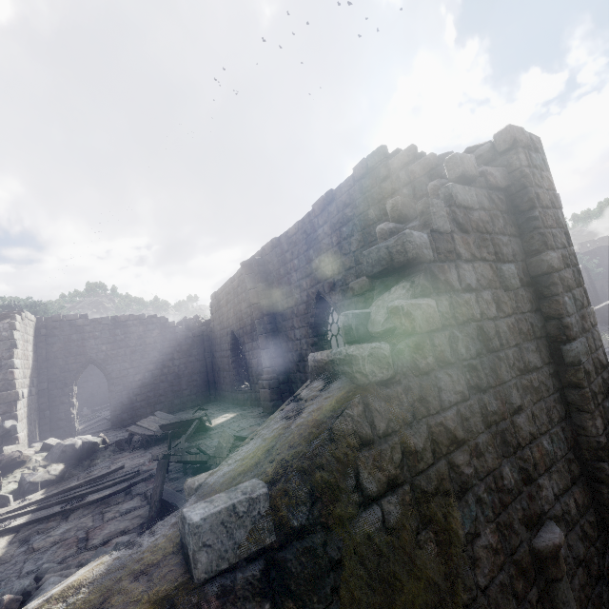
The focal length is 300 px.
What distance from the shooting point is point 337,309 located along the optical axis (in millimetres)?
9320

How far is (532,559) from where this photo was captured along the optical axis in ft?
11.4

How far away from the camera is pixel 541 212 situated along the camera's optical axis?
5.01 metres

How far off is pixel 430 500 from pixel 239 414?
1267cm

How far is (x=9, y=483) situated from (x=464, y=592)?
12.1 metres

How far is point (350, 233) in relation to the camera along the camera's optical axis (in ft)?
28.4

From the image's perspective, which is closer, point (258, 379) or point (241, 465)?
point (241, 465)

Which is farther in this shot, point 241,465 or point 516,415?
point 516,415

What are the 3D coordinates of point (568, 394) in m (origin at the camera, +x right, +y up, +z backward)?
(4.11, -1.40, -4.74)

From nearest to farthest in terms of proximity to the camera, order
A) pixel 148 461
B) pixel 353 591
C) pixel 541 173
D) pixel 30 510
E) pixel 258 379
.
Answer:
1. pixel 353 591
2. pixel 541 173
3. pixel 30 510
4. pixel 148 461
5. pixel 258 379

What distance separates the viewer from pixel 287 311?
1197 centimetres

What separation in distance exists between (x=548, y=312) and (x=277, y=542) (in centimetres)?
517

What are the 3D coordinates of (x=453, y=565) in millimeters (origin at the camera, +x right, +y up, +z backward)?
(1337, -2346, -2734)

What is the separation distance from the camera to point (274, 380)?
1252cm

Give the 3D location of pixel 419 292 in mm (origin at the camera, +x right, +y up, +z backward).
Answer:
(1297, 135, -3445)

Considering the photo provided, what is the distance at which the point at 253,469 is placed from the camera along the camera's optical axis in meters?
2.28

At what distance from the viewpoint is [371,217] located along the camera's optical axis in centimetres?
800

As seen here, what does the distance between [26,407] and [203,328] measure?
9.72 m

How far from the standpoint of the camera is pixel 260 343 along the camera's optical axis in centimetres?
1308

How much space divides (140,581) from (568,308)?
20.1 feet

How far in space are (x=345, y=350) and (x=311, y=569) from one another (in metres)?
1.61

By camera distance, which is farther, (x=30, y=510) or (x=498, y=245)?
(x=30, y=510)

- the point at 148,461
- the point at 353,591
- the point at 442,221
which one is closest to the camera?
the point at 353,591
